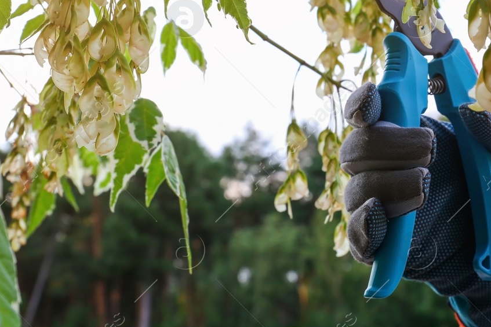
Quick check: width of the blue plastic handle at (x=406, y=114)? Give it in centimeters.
1.9 cm
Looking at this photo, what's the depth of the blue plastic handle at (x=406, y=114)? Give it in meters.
0.416 m
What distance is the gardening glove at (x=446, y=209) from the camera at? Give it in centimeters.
48.1 cm
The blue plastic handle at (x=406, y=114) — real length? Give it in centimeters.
13.1 cm
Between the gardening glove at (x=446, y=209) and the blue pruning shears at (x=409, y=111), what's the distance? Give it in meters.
0.088 m
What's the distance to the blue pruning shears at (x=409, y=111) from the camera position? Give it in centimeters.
41.9 cm
